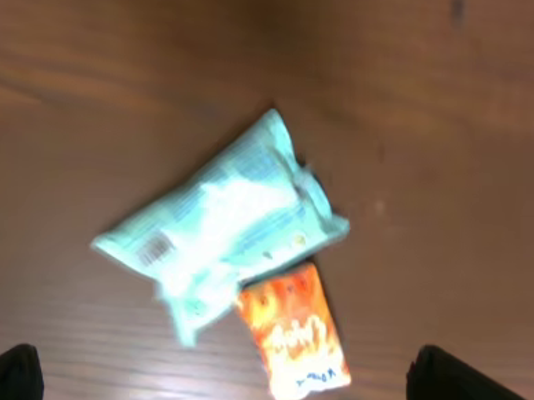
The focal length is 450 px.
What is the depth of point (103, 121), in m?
0.277
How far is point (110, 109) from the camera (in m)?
0.277
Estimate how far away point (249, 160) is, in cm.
26.3
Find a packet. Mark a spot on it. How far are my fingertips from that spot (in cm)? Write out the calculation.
Where the fingertips would meet: pixel (216, 371), depth ≈ 9.5 cm
Packet: pixel (282, 309), depth ≈ 25.8 cm
Forward = object depth - fingertip depth = 25.8 - 9.5 = 16.3 cm
Right of the fingertips ≈ 3.7 cm
Down from the fingertips ≈ 2.2 cm
Total distance = √(forward² + right² + down²) = √(16.3² + 3.7² + 2.2²) = 16.9 cm
